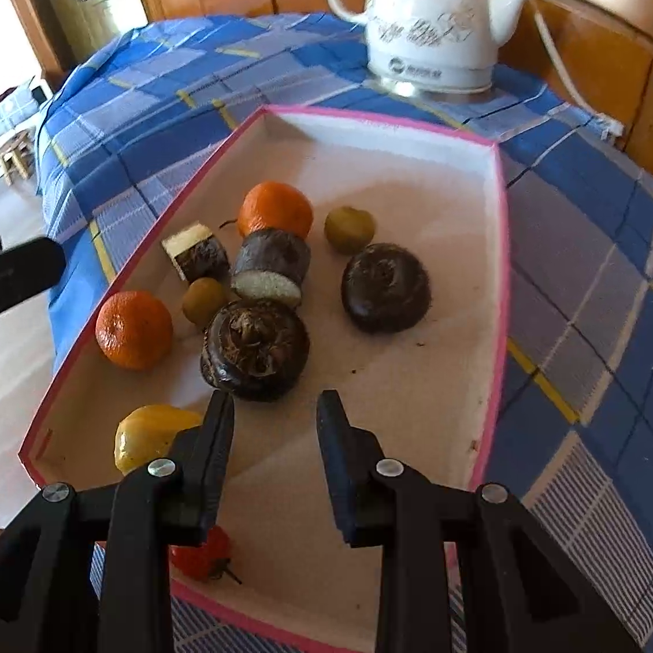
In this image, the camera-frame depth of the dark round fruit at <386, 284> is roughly 15.5 cm.
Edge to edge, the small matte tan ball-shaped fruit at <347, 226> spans 2.7 cm.
